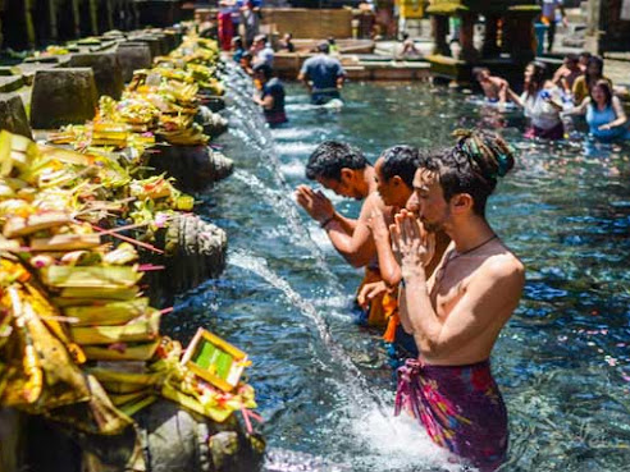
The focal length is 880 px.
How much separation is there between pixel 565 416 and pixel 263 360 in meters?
1.89

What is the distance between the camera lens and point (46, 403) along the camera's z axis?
2.64 meters

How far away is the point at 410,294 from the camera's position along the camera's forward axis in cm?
369

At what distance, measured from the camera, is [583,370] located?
5929 mm

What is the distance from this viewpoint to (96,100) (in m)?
6.79

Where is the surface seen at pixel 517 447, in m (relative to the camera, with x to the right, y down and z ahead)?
(1.12, 1.16, 4.85)

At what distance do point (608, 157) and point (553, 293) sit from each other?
6.78 m

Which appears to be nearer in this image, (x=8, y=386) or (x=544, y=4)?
(x=8, y=386)

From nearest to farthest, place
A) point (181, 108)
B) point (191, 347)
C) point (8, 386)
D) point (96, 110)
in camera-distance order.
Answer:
point (8, 386)
point (191, 347)
point (96, 110)
point (181, 108)

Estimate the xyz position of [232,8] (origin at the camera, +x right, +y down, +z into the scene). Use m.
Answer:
(-2.95, -8.14, 31.36)

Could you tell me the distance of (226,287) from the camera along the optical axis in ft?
22.0

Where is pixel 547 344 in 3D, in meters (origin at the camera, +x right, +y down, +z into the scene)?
(1.67, 0.78, 6.35)

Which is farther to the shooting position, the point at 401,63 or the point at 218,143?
the point at 401,63

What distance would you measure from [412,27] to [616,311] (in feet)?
119

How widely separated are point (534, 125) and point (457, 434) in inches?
481

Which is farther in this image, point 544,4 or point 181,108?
point 544,4

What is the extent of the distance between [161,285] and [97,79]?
330 centimetres

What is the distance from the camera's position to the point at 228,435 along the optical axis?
120 inches

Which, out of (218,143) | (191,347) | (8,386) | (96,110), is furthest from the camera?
(218,143)

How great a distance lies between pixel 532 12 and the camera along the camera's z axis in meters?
23.6

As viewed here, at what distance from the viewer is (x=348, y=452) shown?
4.47 metres

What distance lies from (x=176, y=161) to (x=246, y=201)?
1439 mm

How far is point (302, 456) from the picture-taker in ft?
13.9
